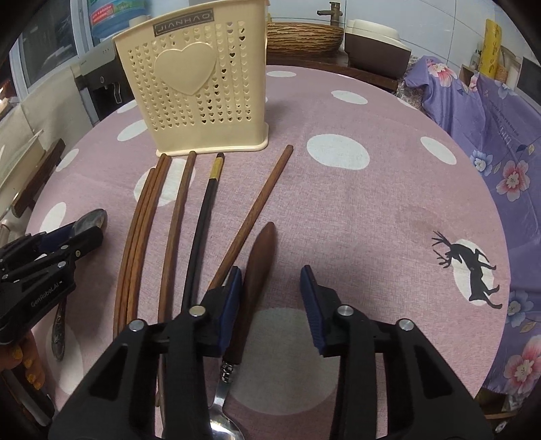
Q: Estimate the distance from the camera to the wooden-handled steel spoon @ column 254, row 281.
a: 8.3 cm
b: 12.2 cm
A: b
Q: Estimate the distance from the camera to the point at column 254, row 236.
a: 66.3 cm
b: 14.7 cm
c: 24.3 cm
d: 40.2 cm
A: b
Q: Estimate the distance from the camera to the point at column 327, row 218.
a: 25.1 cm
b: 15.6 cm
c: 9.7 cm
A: b
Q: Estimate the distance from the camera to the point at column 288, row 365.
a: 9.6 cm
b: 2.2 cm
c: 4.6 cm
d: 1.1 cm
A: a
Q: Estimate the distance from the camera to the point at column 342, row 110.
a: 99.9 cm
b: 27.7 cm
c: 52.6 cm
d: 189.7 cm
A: b
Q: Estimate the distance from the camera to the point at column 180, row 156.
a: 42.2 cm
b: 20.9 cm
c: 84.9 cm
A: b
